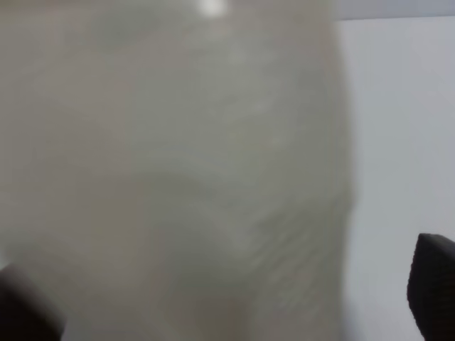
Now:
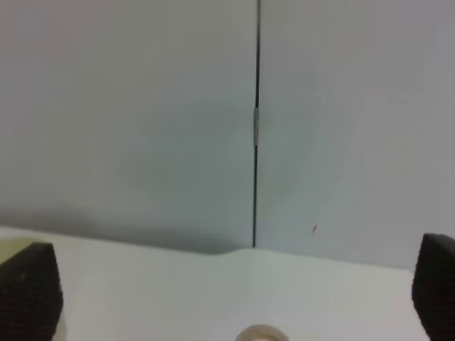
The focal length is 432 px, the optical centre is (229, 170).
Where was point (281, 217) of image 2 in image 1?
out of view
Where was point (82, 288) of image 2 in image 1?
out of view
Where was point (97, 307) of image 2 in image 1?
out of view
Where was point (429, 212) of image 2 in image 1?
out of view
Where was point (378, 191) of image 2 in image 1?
out of view
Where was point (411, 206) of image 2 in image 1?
out of view
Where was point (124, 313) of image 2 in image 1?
out of view
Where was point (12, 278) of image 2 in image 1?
on the gripper
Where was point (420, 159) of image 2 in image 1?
out of view
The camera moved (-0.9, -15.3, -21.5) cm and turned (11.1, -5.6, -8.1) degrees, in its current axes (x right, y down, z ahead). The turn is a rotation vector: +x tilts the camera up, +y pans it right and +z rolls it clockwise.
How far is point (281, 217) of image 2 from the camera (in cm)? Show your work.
Match in image 1: out of view, so can't triangulate
Estimated depth: about 52.2 cm
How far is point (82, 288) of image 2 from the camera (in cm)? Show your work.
Match in image 1: out of view, so can't triangulate
Estimated depth: about 49.9 cm
